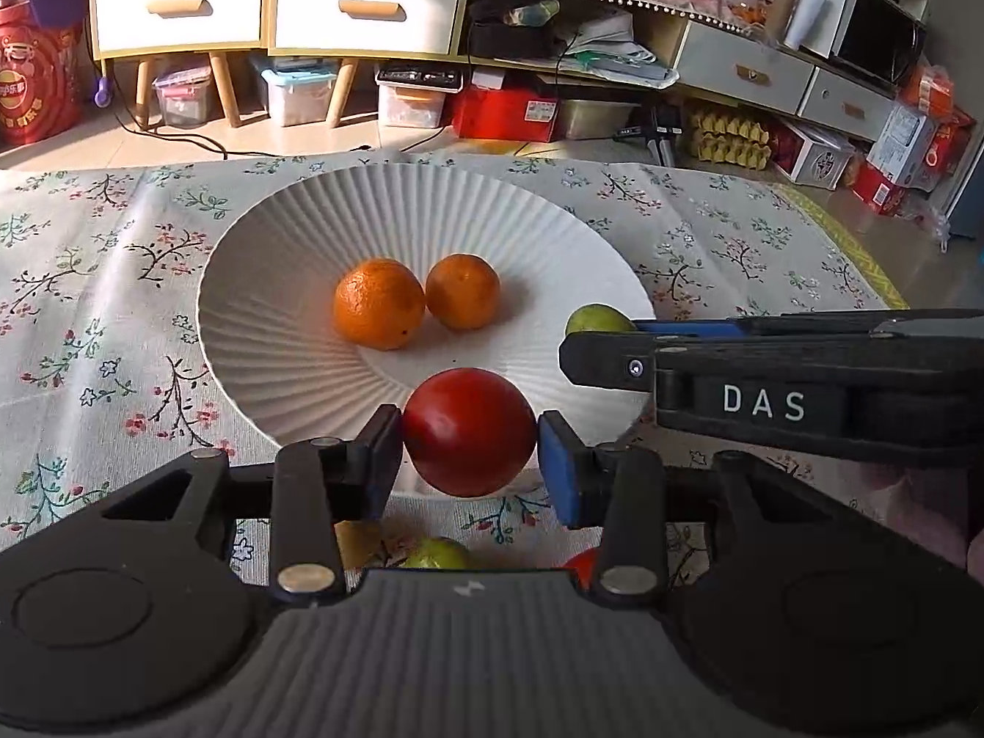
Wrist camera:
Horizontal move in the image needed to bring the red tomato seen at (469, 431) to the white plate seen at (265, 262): left.
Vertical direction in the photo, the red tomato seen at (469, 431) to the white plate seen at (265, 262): up.
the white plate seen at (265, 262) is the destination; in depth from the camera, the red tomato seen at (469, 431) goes farther
